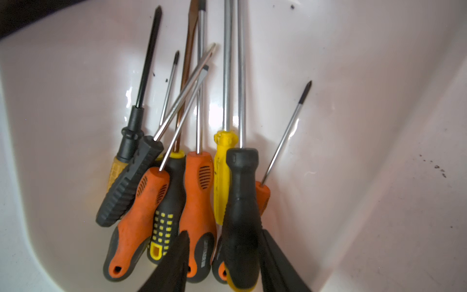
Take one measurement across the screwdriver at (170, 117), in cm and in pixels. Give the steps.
Physical size ≈ 14.3 cm
Opposite edges: (101, 226), (212, 52)
Size in the image = √((212 − 101)² + (226 − 52)²) = 206 px
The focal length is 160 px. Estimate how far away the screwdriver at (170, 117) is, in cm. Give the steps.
Depth = focal length × physical size / size in the image = 160 × 14.3 / 206 = 11.1 cm
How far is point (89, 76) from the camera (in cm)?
10.6
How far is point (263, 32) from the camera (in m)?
0.107
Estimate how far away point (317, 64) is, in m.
0.109
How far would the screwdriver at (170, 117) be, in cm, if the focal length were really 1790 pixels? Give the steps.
Depth = focal length × physical size / size in the image = 1790 × 14.3 / 206 = 124.3 cm
